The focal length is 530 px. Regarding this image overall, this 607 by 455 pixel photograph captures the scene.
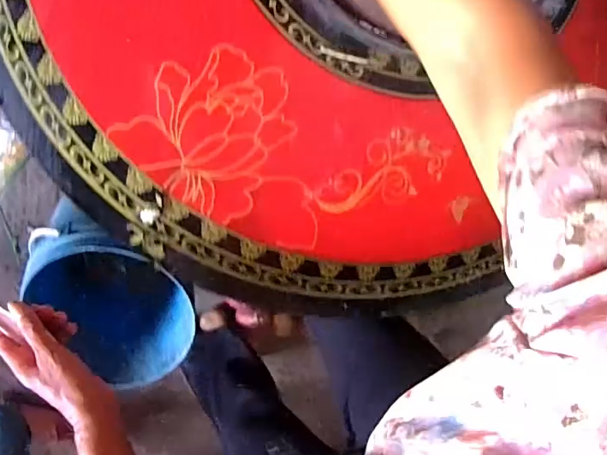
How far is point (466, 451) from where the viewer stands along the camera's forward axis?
246 mm

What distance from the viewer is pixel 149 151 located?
476 mm

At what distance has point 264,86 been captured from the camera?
1.569 ft

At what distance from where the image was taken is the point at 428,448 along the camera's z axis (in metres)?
0.275

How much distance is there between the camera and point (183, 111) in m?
0.471

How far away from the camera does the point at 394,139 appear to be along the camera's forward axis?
53.3 cm

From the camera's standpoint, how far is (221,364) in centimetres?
130.0

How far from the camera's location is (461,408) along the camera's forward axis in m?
0.264
